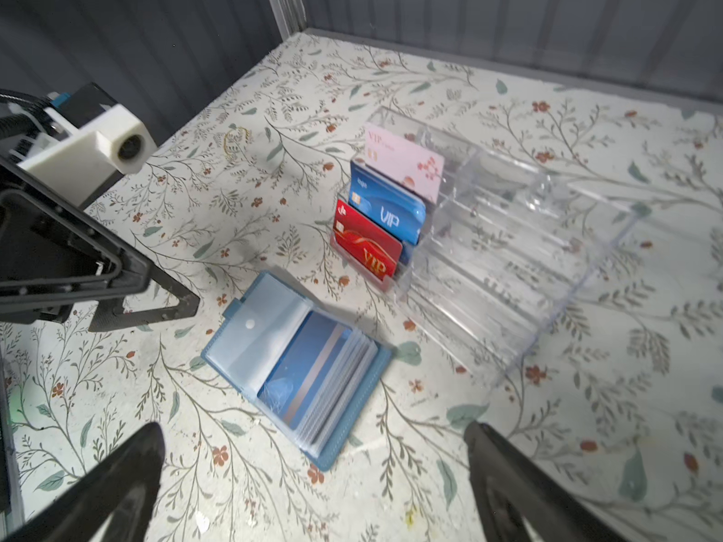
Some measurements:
Is the separation between the red VIP card located at <369, 251> and the camera under 0.49 meters? -> Yep.
The pink-white card located at <404, 161> is how far from the camera? -> Close to 0.271 meters.
Nearer to camera: the spot at <263, 296>, or the blue credit card located at <302, 372>? -> It looks like the blue credit card located at <302, 372> is nearer.
Measure how far the red VIP card located at <369, 251> and the slate-blue card holder located at <362, 401> are from each other. -> I get 0.126 meters.
Depth check: is the slate-blue card holder located at <362, 401> in front of the spot at <546, 105> from the camera's point of view? -> Yep.
In this picture, how far from the camera is the spot at <267, 180>? -> Depth: 0.417 meters.
Roughly how far is the spot at <406, 201> from the blue credit card located at <302, 372> in the actual scene? -> Around 0.159 meters, point to point.
Range to the spot at <556, 28>? -> Its depth is about 0.406 meters.
